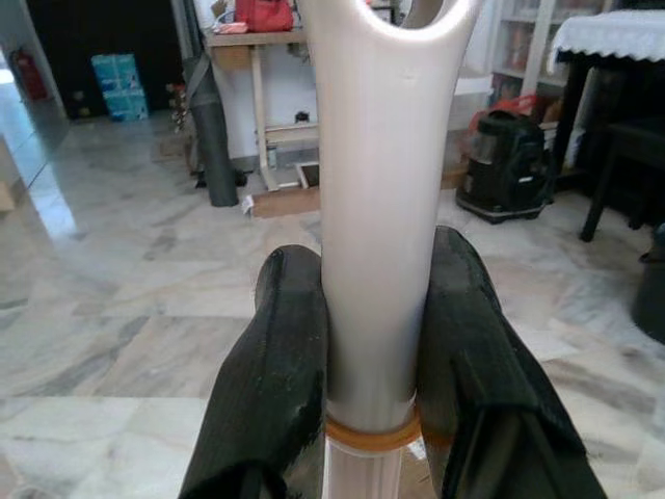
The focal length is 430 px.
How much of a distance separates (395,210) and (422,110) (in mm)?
15

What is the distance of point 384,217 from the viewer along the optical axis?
6.6 centimetres

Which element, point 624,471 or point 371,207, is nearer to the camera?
point 371,207

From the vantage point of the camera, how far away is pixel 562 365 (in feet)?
3.424

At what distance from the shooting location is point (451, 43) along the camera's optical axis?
0.198 feet

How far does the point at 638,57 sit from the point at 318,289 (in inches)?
65.23

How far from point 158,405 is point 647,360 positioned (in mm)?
1192

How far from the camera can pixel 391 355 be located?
7.8cm

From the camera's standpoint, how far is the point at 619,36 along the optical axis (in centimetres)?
133.9

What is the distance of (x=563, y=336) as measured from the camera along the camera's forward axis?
113.1 centimetres

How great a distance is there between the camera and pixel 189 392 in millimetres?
992

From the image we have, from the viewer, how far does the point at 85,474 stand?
0.839 m

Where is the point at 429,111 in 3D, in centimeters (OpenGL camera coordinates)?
(1.4, 2.0, -6.3)

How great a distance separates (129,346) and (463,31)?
1.227 metres

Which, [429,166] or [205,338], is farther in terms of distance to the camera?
[205,338]

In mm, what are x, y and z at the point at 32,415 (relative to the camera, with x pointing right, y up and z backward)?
(-676, -372, -948)

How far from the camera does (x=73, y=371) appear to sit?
1.045m

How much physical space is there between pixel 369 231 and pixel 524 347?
31mm

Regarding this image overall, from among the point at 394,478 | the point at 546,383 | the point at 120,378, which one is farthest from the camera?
the point at 120,378

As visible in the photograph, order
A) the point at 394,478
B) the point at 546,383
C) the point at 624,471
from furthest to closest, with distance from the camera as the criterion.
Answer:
the point at 624,471
the point at 394,478
the point at 546,383

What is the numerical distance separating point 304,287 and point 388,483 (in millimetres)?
66

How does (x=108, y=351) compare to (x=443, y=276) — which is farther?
(x=108, y=351)

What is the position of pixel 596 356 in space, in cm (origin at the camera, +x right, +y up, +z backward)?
(66.6, -27.1, -106.8)
